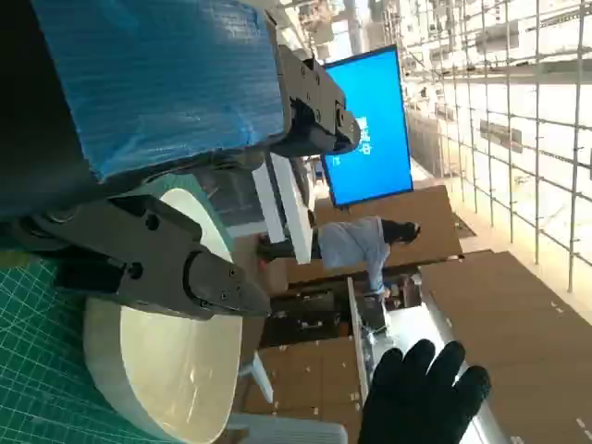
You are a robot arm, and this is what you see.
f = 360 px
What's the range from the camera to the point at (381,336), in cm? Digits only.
301
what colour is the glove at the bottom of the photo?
the glove is black.
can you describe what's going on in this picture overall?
the view is tilted sideways, with dark gripper parts and a white, bowl-like container up close on the left. further back, a person with dark hair in a light top is reaching toward something near some brown boxes or panels. there's also a bright blue screen, a wire grid along one side and a black glove near the bottom.
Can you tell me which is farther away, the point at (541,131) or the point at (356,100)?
point at (541,131)
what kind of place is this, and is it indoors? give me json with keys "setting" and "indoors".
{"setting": "workshop or warehouse-like space", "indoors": true}
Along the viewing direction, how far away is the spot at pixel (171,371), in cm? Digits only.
37
